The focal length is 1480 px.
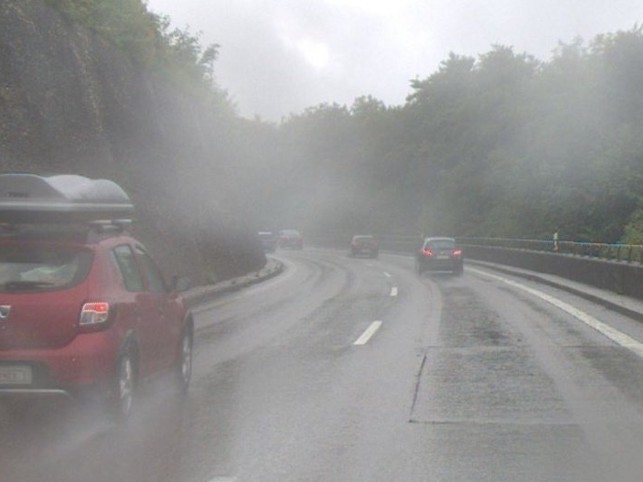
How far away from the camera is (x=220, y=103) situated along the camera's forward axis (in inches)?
2529

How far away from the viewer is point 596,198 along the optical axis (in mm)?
69300

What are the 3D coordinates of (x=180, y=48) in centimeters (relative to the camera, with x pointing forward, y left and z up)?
(6187, 574, 761)

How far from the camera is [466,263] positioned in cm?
5767

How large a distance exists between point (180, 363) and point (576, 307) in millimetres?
18658

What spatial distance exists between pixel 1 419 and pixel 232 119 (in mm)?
56736

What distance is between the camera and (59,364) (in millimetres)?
10663

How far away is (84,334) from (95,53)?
26.5 m

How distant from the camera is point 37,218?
35.4 feet

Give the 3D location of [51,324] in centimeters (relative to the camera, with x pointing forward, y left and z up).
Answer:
(1076, 190, -56)

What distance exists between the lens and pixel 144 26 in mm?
43368

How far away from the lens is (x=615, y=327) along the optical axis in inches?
966

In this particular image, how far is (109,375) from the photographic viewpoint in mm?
10919

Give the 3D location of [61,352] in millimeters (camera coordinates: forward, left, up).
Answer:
(10663, 1813, -750)

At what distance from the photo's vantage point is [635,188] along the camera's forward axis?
225ft

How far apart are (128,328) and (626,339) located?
11.2 meters
